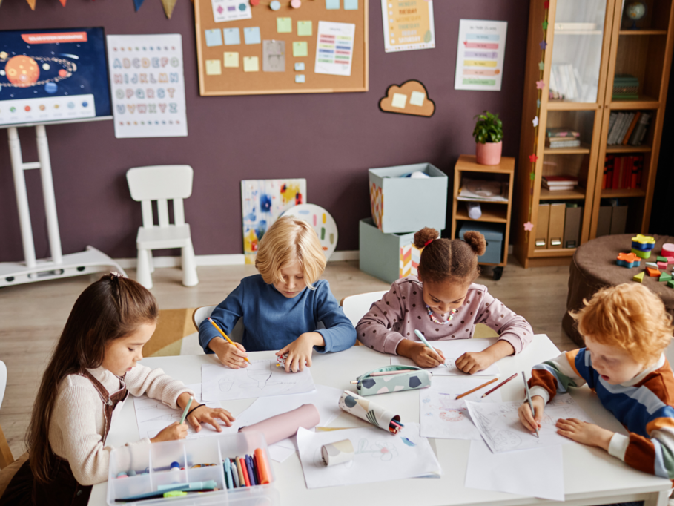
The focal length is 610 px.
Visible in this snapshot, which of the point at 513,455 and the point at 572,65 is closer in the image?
the point at 513,455

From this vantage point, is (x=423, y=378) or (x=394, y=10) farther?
(x=394, y=10)

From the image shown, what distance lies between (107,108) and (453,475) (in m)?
2.98

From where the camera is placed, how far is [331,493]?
1.12m

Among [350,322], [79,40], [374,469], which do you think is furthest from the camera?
[79,40]

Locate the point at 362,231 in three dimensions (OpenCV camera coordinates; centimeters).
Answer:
(16, -13, 385)

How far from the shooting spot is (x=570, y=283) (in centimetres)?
305

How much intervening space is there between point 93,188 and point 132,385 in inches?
104

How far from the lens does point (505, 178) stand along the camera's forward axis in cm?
402

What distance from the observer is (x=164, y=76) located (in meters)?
3.61

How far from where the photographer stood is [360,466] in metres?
1.19

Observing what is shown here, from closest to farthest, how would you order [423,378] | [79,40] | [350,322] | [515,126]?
[423,378], [350,322], [79,40], [515,126]

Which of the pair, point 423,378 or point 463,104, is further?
point 463,104

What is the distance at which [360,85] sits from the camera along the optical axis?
3.74 m

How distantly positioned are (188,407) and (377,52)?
2.88m

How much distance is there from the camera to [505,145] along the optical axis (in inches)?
156

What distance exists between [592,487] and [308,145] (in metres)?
3.00

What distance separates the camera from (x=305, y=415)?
1320mm

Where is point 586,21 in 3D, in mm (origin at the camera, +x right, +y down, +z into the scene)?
(1425, -1321, 3464)

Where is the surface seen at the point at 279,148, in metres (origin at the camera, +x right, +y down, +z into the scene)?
(-0.36, -0.65, 3.83)

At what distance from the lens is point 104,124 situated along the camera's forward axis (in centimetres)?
366

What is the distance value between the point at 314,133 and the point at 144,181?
1.08 meters

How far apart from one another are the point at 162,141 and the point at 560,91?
241 centimetres
